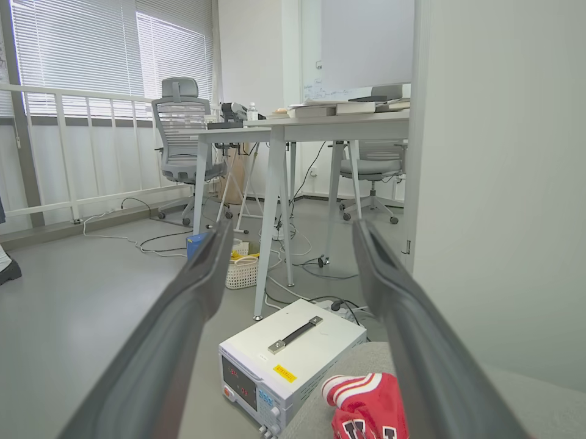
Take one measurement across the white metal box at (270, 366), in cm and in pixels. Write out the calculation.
Physical size ~ 36.1 cm
Opposite edges: (236, 404), (325, 308)
Apparent size = sqrt((325 - 236)**2 + (404 - 308)**2) = 131 px
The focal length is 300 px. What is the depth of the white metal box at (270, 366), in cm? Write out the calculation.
Depth = focal length * physical size / apparent size = 300 * 36.1 / 131 = 82.7 cm
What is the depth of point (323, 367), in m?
0.705
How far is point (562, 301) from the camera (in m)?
0.529
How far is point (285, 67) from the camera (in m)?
2.824
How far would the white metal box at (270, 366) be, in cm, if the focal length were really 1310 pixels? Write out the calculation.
Depth = focal length * physical size / apparent size = 1310 * 36.1 / 131 = 361.0 cm
